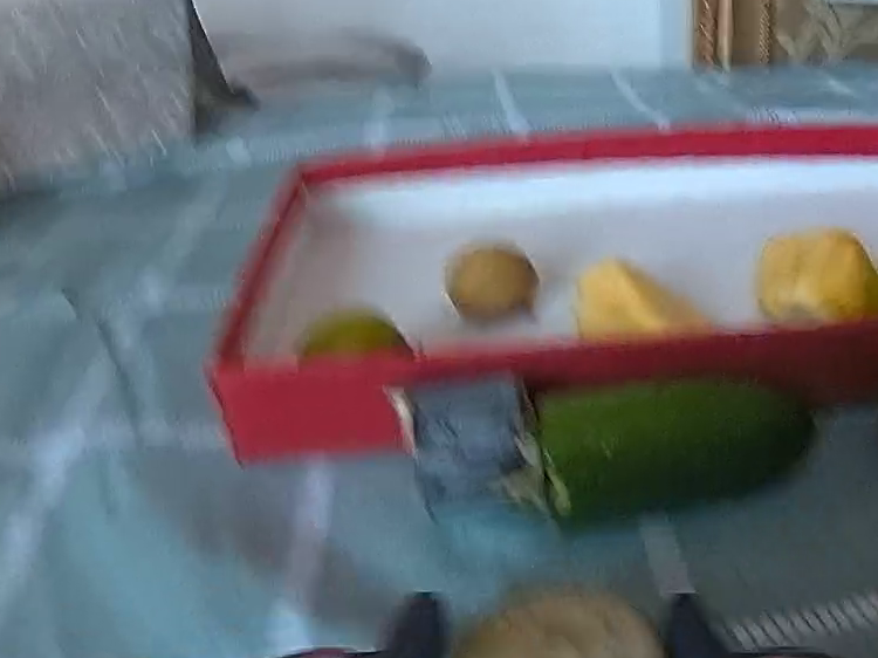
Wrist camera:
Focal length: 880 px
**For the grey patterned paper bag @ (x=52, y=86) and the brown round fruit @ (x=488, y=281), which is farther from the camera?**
The grey patterned paper bag.

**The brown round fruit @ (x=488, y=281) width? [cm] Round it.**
3 cm.

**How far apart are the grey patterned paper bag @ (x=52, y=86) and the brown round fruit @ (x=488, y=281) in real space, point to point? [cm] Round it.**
40 cm.

